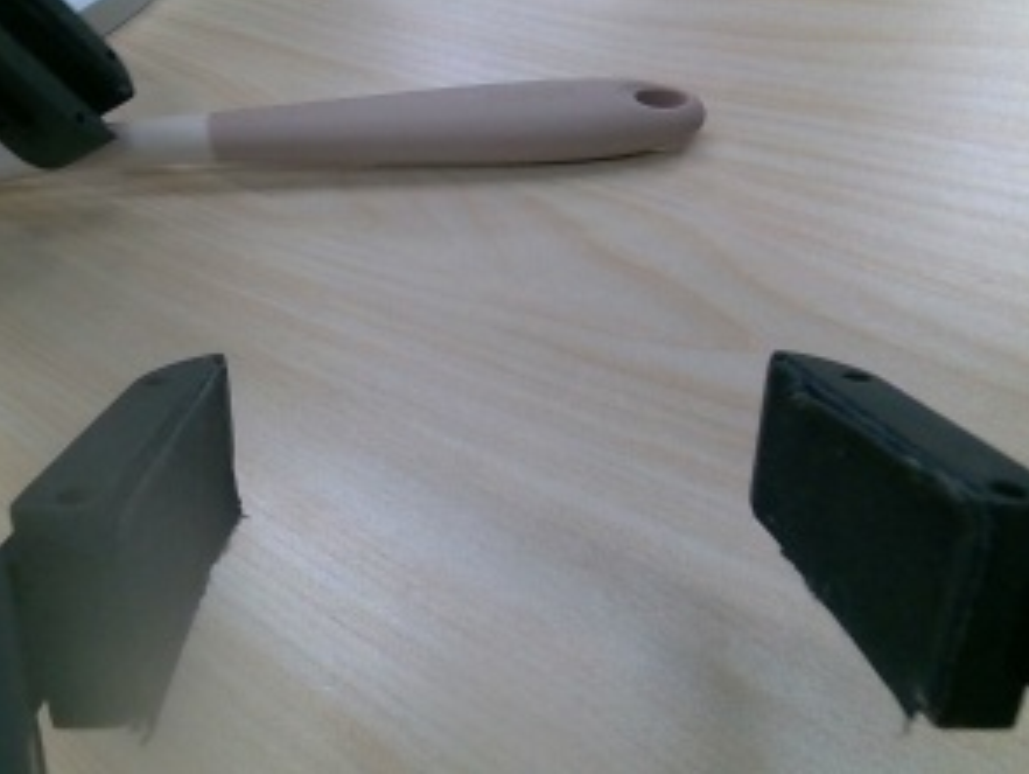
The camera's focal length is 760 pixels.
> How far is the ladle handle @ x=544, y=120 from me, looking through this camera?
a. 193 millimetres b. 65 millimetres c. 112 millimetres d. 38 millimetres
a
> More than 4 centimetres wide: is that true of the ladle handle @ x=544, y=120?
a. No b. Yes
a
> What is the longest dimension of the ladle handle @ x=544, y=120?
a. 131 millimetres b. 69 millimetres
a
